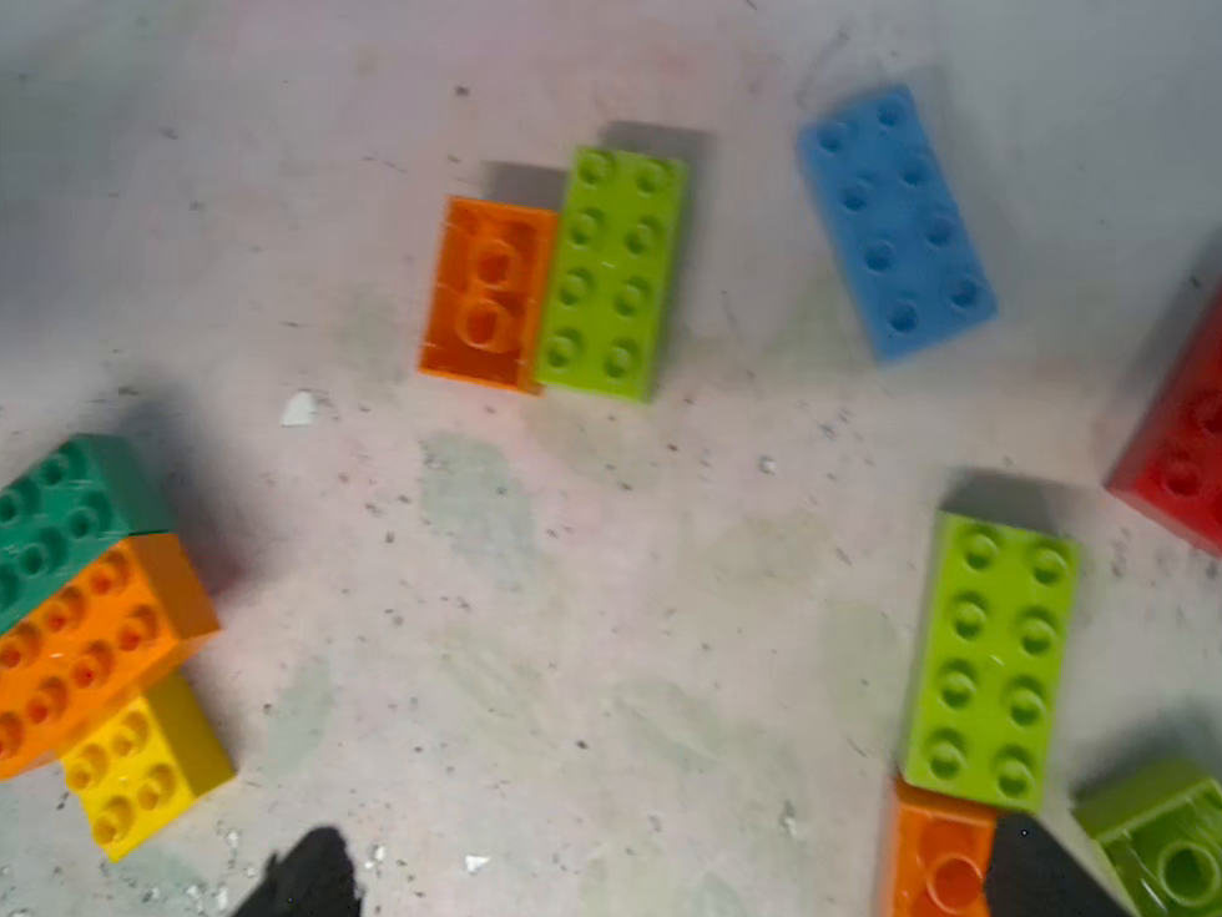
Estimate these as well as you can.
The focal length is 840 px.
Can you estimate how wide the blue studded plastic brick at (874, 175) actually is? Use a full sentence. Measured across, the blue studded plastic brick at (874, 175) comes to 1.3 inches.
What size is the blue studded plastic brick at (874, 175) along its longest edge? Use a full sentence. Judging from the image, the blue studded plastic brick at (874, 175) is about 2.5 inches long.
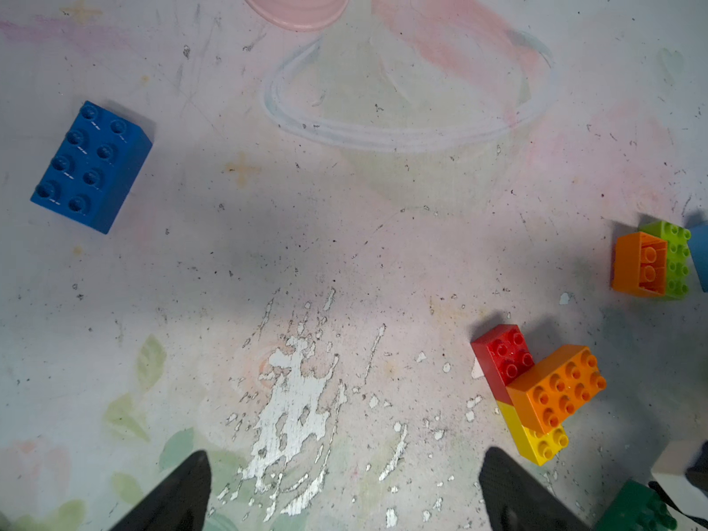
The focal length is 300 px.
What size is the blue brick at (82, 189) along its longest edge? Use a full sentence. Judging from the image, the blue brick at (82, 189) is about 2.5 inches long.
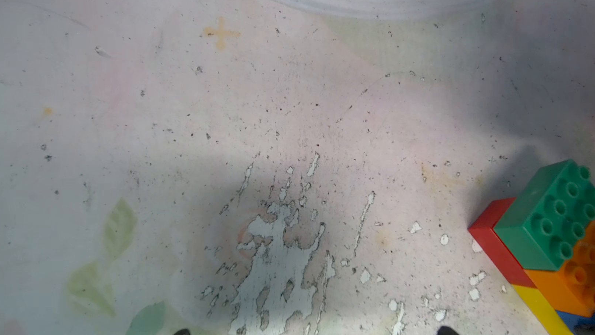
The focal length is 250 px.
What size is the green brick at (543, 223) along its longest edge? Use a full sentence. Judging from the image, the green brick at (543, 223) is about 2.6 inches long.
